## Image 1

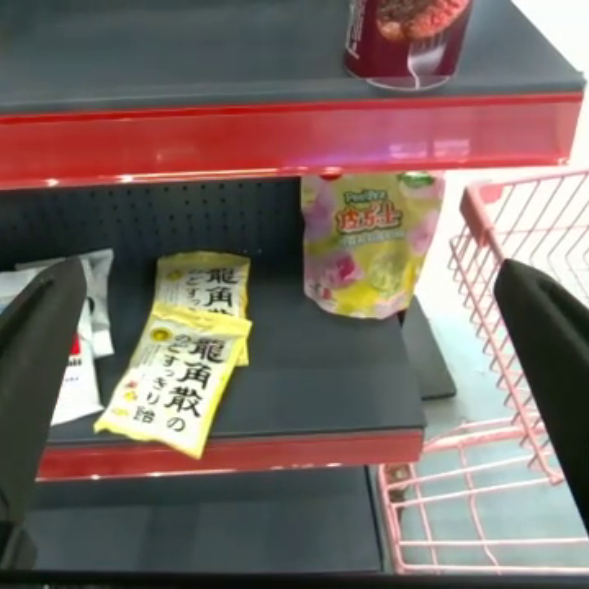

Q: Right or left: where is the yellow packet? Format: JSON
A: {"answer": "left"}
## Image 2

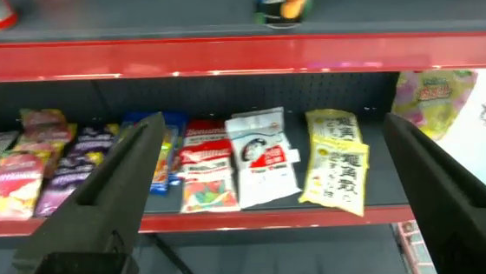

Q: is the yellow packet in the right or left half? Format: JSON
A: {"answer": "right"}
